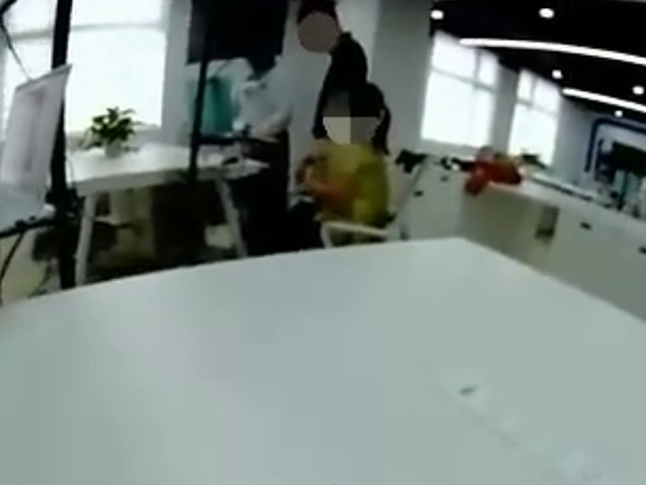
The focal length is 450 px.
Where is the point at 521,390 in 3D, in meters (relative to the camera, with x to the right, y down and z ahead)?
(0.235, 0.164, 0.470)

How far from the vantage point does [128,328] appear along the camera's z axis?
52.6cm

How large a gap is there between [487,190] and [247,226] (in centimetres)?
169.2

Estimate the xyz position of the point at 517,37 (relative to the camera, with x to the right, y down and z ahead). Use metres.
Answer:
(2.219, -2.558, 4.616)

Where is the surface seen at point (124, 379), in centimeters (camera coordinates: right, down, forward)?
(-21.0, 13.5, 42.2)

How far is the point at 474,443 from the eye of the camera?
1.227ft

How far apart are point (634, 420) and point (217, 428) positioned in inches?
18.98

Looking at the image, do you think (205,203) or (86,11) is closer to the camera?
(205,203)

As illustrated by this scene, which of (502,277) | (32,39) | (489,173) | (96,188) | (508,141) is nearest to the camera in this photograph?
(502,277)

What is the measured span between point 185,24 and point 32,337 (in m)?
4.36

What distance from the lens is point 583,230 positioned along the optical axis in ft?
7.60

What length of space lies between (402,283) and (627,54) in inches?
180.25

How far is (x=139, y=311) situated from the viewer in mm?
578

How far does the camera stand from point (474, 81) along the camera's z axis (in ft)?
17.58

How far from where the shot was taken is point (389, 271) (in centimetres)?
81.9

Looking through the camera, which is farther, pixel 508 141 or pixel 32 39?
pixel 508 141

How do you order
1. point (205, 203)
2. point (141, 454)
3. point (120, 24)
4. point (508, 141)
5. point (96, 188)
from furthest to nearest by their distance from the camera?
point (508, 141), point (120, 24), point (205, 203), point (96, 188), point (141, 454)

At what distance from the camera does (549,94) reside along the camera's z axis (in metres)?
5.57

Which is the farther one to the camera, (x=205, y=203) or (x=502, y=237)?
(x=502, y=237)

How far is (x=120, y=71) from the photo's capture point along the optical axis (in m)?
3.82

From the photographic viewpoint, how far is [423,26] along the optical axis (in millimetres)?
4011

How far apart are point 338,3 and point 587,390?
4474 mm

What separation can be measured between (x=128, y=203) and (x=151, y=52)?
6.288 ft
